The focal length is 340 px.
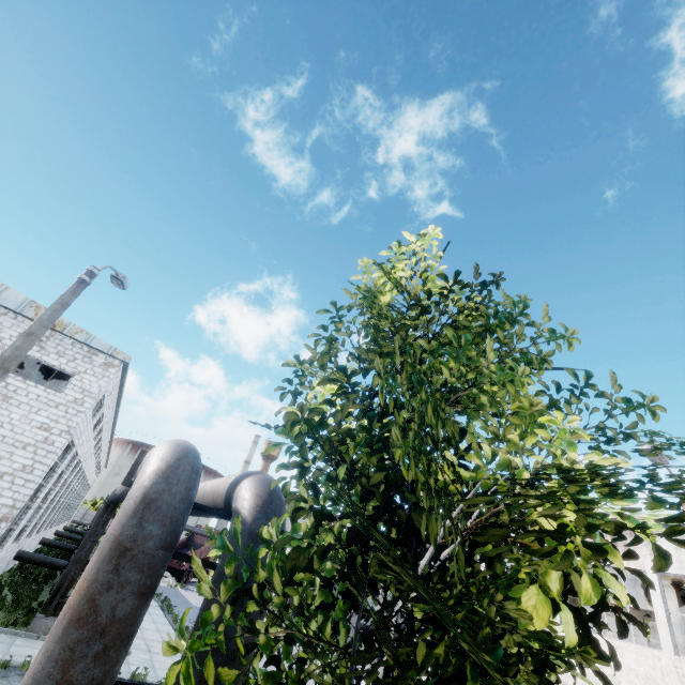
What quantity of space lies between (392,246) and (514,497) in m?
3.91

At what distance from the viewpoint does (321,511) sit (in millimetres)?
1907

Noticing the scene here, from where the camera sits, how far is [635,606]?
88.9 inches

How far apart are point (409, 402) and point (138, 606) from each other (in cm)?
276

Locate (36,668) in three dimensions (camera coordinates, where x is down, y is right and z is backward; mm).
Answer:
(2230, -2091, -2344)

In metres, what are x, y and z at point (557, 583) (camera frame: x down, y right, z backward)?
(1.18, 1.05, -1.67)

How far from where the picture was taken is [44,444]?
607 inches

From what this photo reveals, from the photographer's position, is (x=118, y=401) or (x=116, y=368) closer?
(x=116, y=368)

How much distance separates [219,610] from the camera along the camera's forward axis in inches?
63.2

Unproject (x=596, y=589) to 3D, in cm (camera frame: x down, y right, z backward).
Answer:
(115, 118, -159)

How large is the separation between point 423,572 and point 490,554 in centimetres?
81

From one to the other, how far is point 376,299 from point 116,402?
28112mm

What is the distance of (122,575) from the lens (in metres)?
2.65

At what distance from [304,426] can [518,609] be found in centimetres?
235

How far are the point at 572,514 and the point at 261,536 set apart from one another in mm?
1768

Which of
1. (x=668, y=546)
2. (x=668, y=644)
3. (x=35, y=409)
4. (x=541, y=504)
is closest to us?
(x=541, y=504)

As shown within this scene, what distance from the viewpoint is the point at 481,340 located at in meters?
3.96

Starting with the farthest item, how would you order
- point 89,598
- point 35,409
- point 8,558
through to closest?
point 8,558 → point 35,409 → point 89,598

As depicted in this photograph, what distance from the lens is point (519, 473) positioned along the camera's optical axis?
2.11m

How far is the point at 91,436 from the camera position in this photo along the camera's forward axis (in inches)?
906

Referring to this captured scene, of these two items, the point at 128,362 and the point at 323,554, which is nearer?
the point at 323,554

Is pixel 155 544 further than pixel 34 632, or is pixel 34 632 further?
pixel 34 632

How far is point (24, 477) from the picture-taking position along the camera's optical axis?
14672 millimetres
